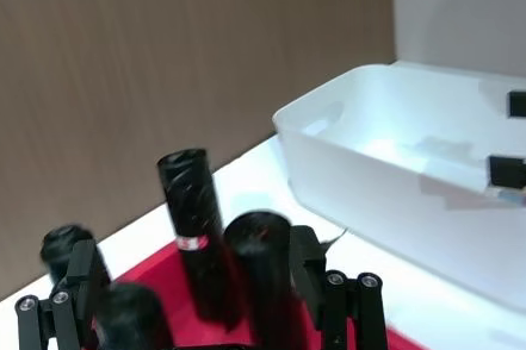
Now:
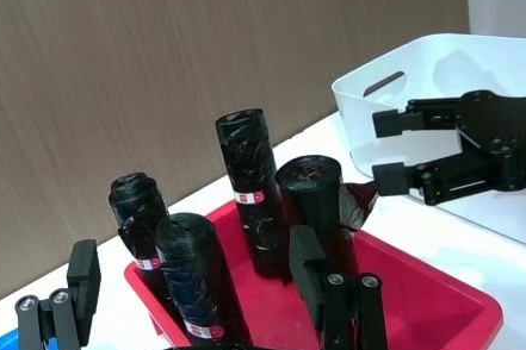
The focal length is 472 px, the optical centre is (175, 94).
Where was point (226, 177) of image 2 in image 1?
[163, 206]
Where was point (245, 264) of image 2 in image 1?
[185, 309]
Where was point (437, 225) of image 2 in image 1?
[374, 263]
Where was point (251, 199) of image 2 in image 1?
[194, 244]
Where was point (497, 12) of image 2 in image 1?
[423, 41]
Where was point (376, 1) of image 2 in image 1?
[314, 27]
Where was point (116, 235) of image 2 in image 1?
[46, 272]
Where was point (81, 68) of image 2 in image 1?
[11, 95]
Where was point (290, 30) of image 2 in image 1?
[231, 55]
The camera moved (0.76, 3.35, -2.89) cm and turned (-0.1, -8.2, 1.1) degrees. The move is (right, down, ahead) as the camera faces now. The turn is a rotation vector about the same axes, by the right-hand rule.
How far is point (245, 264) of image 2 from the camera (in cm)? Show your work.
Same point in image 1: (185, 309)
Lens distortion: small
Corrected for the turn = (185, 309) rotated by (0.1, 8.2, -1.1) degrees = (257, 310)
Disparity in y = 310 - 264 = 46 px
Pixels from centre = 310 - 94 = 216 px
Depth = (focal length * move down - pixels from centre * move ahead) / disparity = (472 * 3.35 - 216 * (-2.89)) / 46 = (1581.2 - (-624.24)) / 46 = 2205.44 / 46 = 47.9 cm
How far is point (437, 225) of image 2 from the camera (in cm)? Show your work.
Same point in image 1: (374, 263)
Lens distortion: small
Corrected for the turn = (374, 263) rotated by (0.1, 8.2, -1.1) degrees = (463, 270)
Disparity in y = 270 - 225 = 45 px
Pixels from centre = 270 - 94 = 176 px
Depth = (focal length * move down - pixels from centre * move ahead) / disparity = (472 * 3.35 - 176 * (-2.89)) / 45 = (1581.2 - (-508.64)) / 45 = 2089.84 / 45 = 46.4 cm
